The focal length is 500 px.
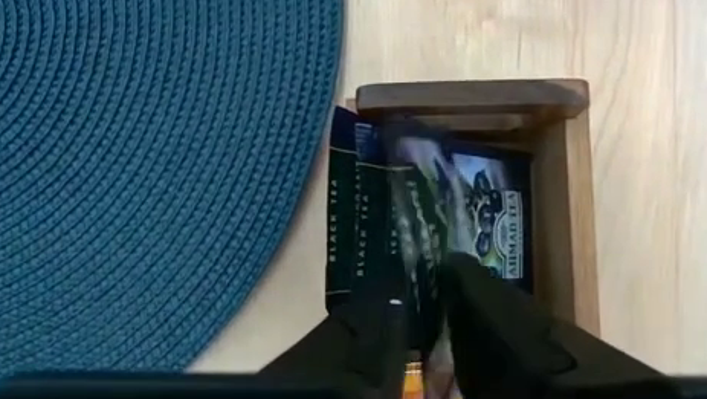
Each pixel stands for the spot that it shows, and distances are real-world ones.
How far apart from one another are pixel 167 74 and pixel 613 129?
192 mm

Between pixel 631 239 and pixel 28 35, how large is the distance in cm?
27.4

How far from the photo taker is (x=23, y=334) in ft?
0.701

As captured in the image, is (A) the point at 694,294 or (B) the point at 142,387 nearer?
(B) the point at 142,387

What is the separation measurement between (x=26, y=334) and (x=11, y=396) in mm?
212

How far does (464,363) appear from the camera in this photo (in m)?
0.089

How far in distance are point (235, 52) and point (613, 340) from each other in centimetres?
19.8

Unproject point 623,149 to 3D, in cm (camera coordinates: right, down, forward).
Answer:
(11.3, -2.1, 19.9)

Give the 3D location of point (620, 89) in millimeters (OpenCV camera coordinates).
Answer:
(113, -47, 201)

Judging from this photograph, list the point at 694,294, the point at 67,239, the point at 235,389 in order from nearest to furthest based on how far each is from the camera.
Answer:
the point at 235,389
the point at 694,294
the point at 67,239

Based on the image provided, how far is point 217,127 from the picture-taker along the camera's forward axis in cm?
21.4

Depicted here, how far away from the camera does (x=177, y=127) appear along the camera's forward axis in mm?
216

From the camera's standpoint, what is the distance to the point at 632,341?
193mm

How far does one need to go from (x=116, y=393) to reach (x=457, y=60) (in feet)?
0.647

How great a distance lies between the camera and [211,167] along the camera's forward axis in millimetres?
212

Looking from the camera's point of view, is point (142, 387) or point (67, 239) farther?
point (67, 239)

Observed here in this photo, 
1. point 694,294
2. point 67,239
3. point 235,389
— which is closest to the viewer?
point 235,389

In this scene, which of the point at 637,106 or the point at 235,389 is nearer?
the point at 235,389

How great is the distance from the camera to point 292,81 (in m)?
0.212

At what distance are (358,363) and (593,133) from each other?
7.04 inches

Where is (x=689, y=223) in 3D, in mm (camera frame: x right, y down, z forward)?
(139, 10, 195)

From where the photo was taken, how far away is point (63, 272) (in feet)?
0.704

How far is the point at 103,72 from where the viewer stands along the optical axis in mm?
220
